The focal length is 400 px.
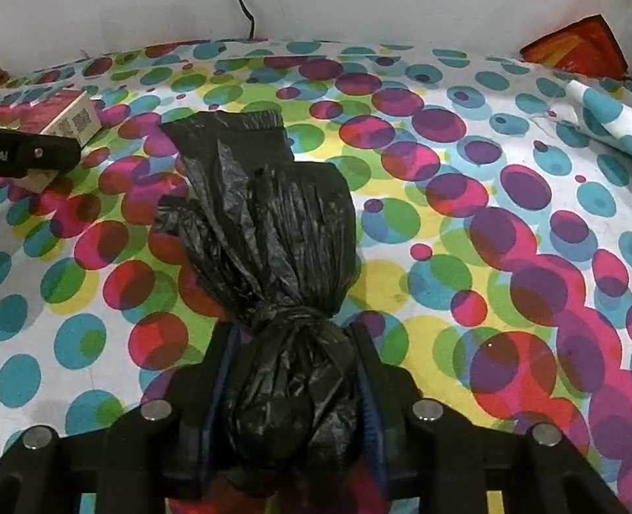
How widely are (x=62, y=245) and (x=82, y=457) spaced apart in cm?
13.1

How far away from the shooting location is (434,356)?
127 millimetres

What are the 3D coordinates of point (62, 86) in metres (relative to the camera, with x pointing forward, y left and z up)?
(0.261, 0.211, 0.138)

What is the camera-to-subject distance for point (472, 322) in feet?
0.434

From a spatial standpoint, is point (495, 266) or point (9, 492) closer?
point (9, 492)

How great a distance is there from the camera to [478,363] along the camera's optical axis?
0.124 metres

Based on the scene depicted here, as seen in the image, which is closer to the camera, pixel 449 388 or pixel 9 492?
pixel 9 492

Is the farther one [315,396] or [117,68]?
[117,68]

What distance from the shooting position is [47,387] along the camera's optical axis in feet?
0.397

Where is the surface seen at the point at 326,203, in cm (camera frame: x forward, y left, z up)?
(11.6, -0.3, 1.6)

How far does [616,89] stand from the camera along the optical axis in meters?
0.218

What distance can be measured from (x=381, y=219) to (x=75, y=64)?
0.310m

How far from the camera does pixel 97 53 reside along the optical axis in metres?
0.286

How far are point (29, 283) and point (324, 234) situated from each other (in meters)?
0.140

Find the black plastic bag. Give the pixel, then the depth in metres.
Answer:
(276, 245), 0.112 metres

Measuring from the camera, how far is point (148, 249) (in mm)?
159

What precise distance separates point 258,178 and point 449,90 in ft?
0.517

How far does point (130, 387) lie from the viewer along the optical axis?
12.3cm
